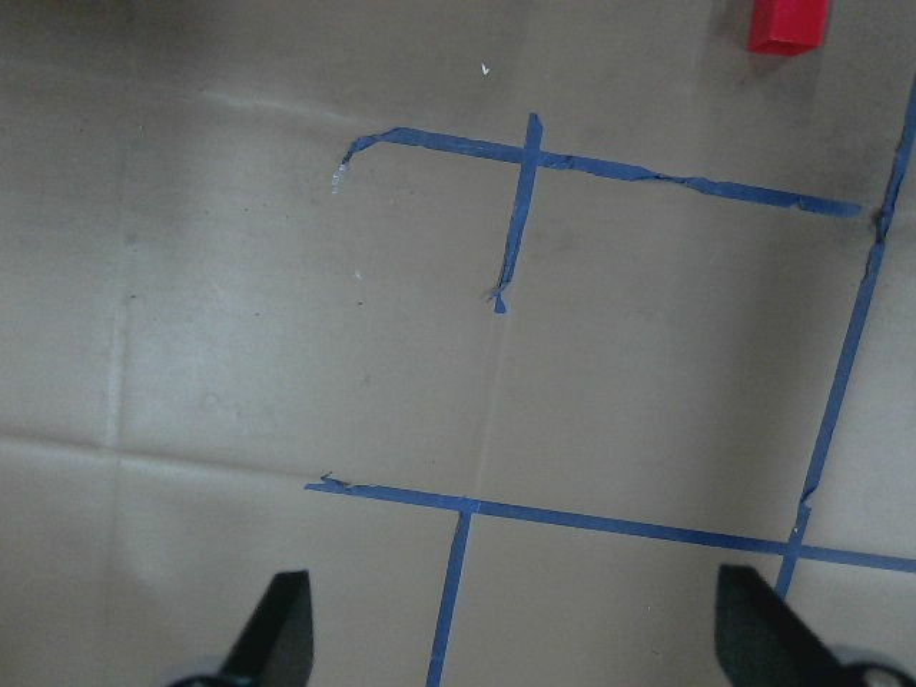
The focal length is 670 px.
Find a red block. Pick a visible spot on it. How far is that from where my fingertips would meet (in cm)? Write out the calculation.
Where the fingertips would meet: at (509, 583), depth ≈ 16.0 cm
Red block: at (787, 27), depth ≈ 38.1 cm
Ahead = object depth − fingertip depth = 38.1 − 16.0 = 22.1 cm
Right of the fingertips ≈ 17.6 cm
Down from the fingertips ≈ -23.9 cm
Distance = √(ahead² + right² + down²) = √(22.1² + 17.6² + (-23.9)²) = 37.0 cm
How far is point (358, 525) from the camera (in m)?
0.470
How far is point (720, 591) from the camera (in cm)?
14.2
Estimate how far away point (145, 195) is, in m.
0.422
